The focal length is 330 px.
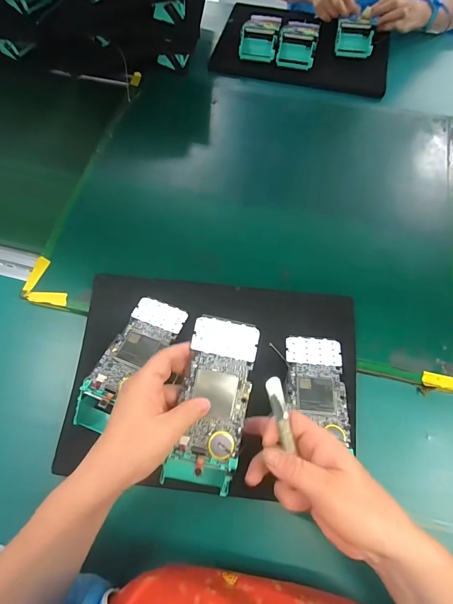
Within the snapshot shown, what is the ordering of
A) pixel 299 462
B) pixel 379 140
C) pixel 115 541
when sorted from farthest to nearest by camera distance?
pixel 379 140 > pixel 115 541 > pixel 299 462

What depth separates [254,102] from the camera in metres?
0.688

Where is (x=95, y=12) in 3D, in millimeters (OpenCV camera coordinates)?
(-247, -546, 619)

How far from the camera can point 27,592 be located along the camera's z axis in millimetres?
261

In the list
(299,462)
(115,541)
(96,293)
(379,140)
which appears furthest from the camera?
(379,140)

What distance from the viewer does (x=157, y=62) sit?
25.87 inches

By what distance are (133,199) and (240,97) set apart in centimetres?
31.5

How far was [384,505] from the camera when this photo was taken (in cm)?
24.5

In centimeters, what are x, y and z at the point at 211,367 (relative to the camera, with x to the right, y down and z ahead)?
(-1.5, 6.5, 32.5)

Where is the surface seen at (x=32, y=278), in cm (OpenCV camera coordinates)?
(-27.3, -3.3, 46.3)

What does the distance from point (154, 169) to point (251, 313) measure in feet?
1.294

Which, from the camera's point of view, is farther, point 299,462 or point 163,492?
point 163,492

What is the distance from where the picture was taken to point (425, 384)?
405mm

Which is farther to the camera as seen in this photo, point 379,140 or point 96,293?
point 379,140

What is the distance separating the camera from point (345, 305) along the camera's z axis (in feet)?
1.409

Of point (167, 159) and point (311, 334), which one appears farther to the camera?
point (167, 159)

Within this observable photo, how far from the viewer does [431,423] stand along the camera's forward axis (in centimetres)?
57.9

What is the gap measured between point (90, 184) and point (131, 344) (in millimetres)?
318

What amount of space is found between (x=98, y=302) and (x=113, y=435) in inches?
8.69

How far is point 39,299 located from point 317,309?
0.379m

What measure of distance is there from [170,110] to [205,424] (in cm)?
60.7

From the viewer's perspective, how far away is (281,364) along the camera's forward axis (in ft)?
1.308

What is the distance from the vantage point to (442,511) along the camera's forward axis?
0.568 m
